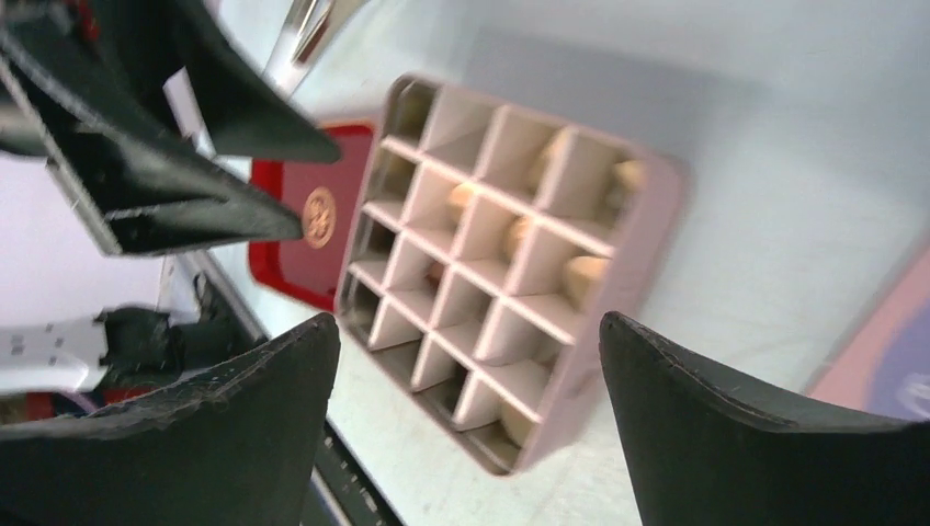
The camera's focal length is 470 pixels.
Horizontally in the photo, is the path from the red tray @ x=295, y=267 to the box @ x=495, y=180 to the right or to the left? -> Right.
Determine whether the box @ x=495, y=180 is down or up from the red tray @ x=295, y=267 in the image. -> Up.
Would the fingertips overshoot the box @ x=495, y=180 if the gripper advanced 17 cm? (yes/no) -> Yes.
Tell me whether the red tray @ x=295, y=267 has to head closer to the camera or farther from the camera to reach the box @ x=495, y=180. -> Closer.
